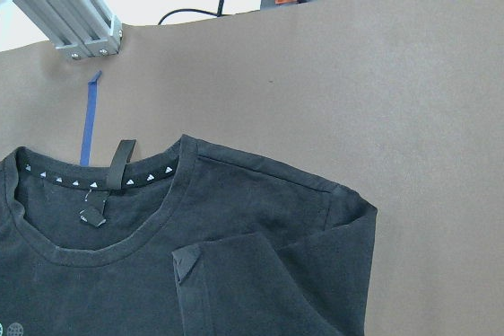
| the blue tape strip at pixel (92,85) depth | 43.4 cm |
